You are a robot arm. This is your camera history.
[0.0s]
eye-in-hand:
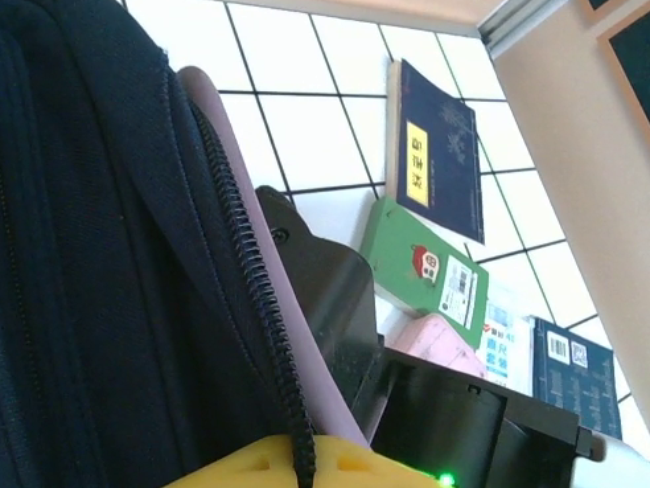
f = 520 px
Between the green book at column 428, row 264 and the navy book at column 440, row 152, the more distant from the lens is the navy book.
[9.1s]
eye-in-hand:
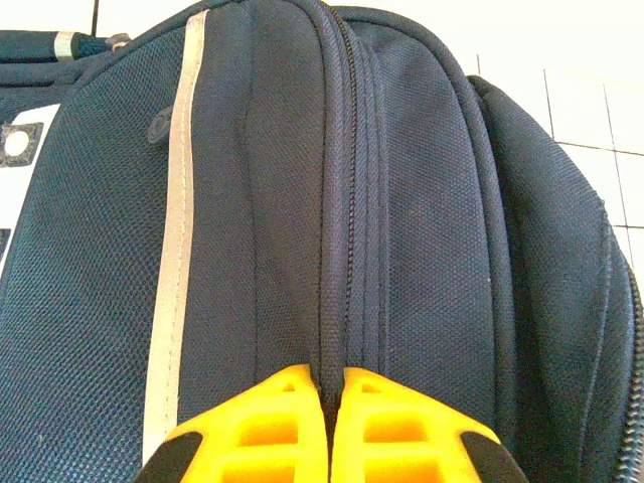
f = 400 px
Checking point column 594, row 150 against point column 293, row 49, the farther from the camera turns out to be point column 594, row 150.
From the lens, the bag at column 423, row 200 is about 12.3 cm away.
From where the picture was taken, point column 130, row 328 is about 11.5 cm away.
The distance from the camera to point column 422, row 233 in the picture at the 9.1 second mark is 11.9 cm.
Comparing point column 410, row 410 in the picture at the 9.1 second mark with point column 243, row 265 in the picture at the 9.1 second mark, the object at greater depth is point column 243, row 265 in the picture at the 9.1 second mark.
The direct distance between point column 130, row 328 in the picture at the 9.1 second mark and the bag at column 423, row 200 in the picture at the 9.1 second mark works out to 9.5 cm.
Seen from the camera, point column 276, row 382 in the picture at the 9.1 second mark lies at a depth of 8.1 cm.
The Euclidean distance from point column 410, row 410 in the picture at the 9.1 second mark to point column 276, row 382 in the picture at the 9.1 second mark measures 2.7 cm.
